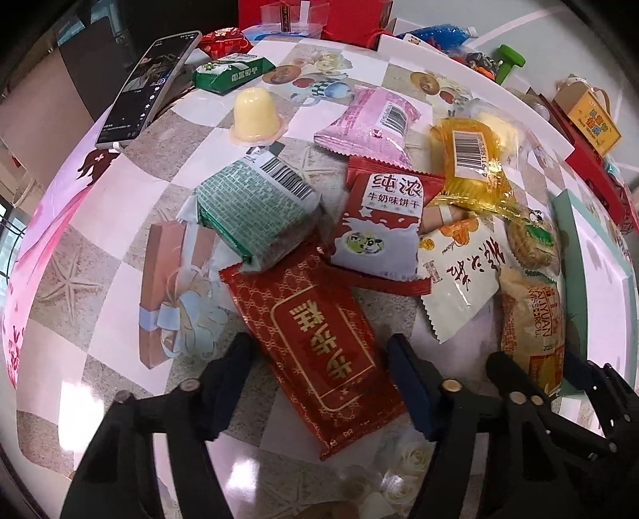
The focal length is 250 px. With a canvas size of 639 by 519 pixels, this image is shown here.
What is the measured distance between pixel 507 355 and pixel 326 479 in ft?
0.41

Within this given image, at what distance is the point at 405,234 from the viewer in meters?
0.11

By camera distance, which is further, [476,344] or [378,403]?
[476,344]

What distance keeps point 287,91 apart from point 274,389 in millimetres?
249

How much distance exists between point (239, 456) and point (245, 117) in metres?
0.21

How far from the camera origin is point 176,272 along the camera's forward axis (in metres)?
0.13

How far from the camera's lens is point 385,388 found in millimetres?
107

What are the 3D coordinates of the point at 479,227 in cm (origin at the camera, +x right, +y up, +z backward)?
(10.3, 3.0, -13.1)

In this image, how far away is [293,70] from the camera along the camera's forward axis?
0.21 m

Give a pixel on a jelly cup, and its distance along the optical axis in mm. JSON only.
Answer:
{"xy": [256, 116], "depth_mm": 144}

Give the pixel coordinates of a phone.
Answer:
(152, 84)

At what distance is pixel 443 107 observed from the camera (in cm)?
20.6

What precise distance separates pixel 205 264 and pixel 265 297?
0.04 m

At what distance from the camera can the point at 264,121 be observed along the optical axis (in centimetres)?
15.1

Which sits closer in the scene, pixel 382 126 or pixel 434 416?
pixel 434 416

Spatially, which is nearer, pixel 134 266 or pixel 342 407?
pixel 342 407

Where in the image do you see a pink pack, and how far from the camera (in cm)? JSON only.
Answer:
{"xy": [368, 124], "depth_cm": 13.1}

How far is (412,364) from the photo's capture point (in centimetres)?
8.6

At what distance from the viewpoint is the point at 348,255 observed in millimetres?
106

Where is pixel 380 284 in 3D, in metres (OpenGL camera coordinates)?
(0.028, -0.004, -0.107)

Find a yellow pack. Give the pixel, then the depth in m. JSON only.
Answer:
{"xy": [471, 160], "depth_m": 0.124}

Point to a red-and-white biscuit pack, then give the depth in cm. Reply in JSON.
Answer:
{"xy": [383, 228], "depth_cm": 10.9}

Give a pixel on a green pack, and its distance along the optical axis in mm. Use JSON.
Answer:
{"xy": [256, 208], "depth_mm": 115}
